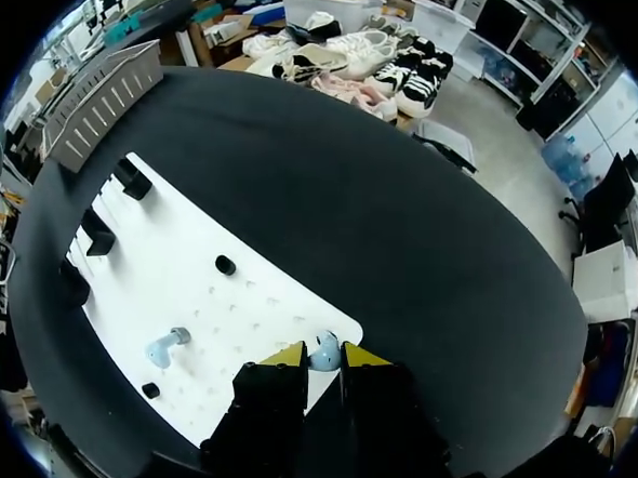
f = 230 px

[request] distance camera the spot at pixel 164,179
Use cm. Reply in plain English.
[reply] The camera is separated from the spot at pixel 164,179 by 17.6 cm.
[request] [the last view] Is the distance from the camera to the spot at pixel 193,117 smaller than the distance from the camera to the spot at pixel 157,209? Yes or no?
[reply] No
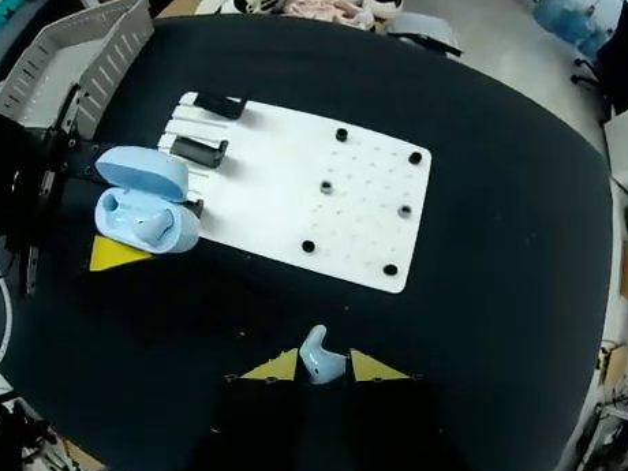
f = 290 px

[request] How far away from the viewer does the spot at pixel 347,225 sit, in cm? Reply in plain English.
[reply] The range from the camera to the spot at pixel 347,225 is 27.5 cm.
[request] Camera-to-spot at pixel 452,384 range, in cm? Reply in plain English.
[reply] Relative to the camera, the spot at pixel 452,384 sits at a depth of 26.0 cm.
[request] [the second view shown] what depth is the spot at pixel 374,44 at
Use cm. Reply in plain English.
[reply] Judging by eye, the spot at pixel 374,44 is 32.0 cm from the camera.
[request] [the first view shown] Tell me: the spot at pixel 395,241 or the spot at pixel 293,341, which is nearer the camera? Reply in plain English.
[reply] Of the spot at pixel 395,241 and the spot at pixel 293,341, the one in front from the camera's view is the spot at pixel 293,341.
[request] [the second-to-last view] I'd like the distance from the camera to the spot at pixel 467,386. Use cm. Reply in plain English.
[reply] In camera coordinates, the spot at pixel 467,386 has a depth of 12.8 cm.
